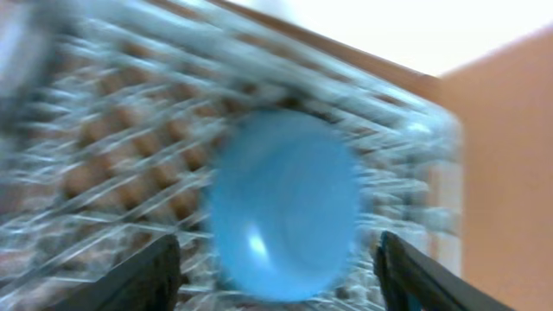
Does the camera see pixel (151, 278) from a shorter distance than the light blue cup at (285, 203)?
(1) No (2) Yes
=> (2) Yes
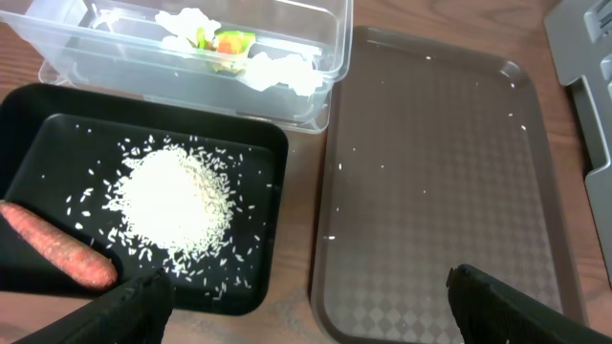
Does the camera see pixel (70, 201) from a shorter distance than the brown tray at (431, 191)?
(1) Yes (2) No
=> (1) Yes
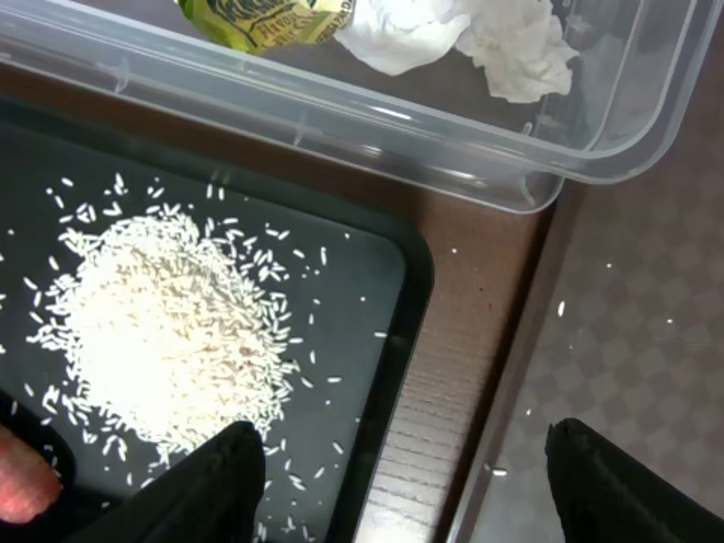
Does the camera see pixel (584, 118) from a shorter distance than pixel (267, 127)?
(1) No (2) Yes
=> (2) Yes
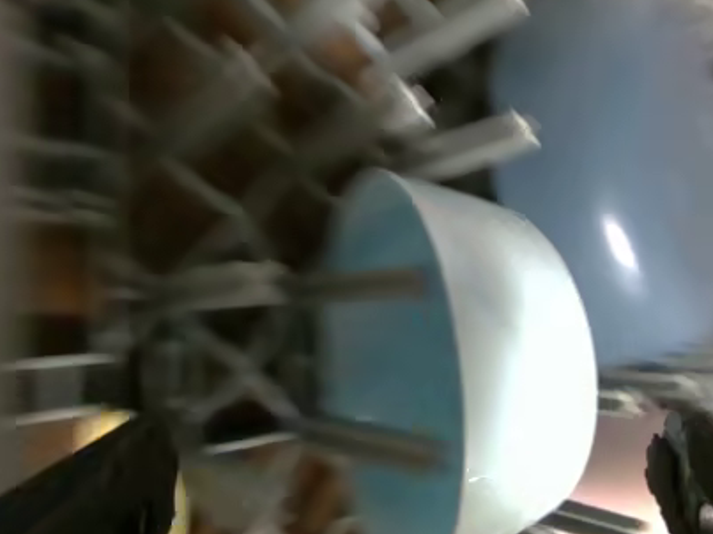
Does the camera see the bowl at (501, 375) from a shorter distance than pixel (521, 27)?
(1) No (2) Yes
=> (2) Yes
